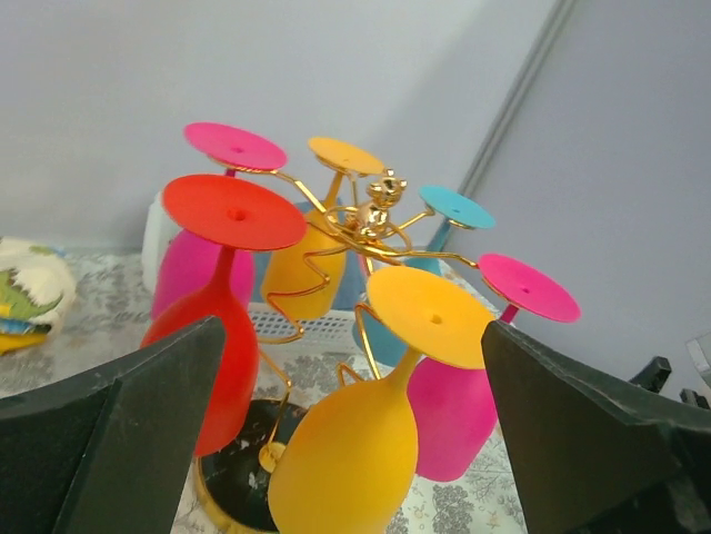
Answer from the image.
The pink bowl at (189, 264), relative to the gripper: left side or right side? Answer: left
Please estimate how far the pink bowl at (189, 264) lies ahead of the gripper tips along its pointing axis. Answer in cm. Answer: 13.8
